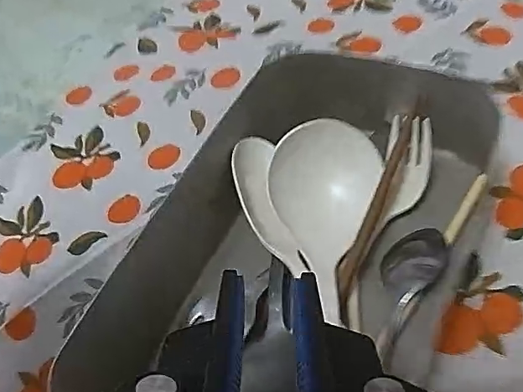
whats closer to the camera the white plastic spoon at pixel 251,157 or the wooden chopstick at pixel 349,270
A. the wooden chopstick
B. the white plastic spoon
A
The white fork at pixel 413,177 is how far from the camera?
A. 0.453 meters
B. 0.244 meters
B
